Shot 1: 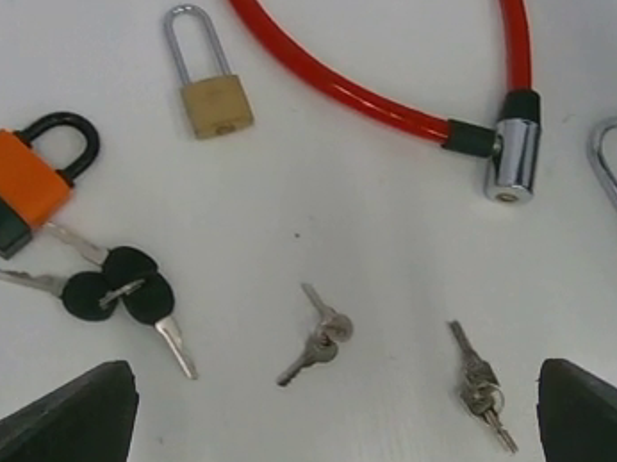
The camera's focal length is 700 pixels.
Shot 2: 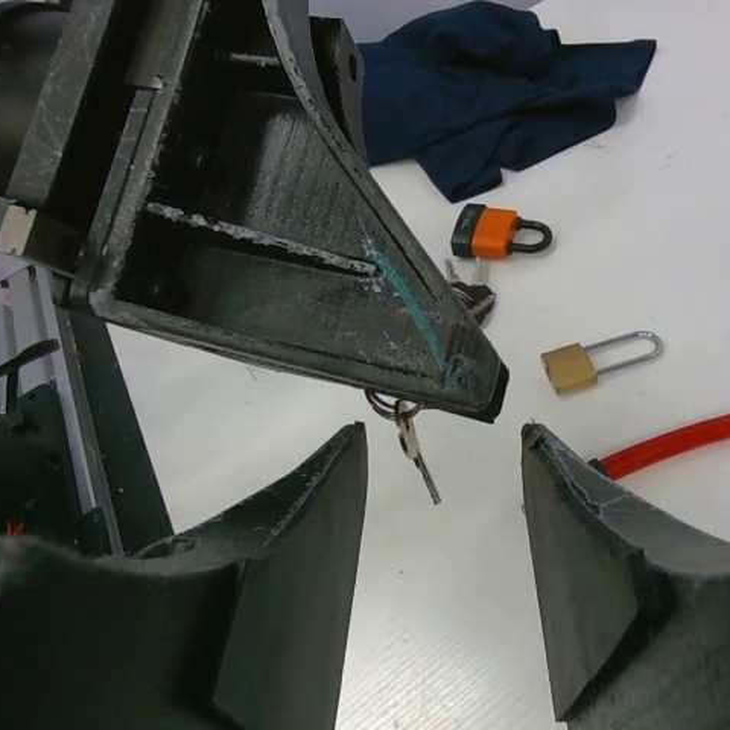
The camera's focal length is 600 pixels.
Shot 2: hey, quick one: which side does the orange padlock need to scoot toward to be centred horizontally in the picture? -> Left.
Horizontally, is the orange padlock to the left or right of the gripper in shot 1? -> Left.
